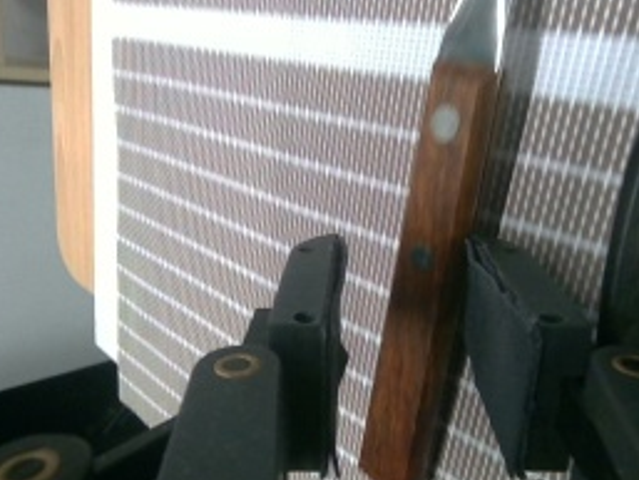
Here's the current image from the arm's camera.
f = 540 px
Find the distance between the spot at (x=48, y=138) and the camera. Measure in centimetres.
117.6 centimetres.
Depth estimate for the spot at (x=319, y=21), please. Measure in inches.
5.2 inches.
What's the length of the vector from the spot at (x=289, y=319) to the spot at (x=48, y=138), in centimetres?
125.9 centimetres.
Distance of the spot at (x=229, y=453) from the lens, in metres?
0.056 metres.
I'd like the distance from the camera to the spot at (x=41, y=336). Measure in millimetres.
1232 millimetres.
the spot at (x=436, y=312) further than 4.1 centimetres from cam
Yep.
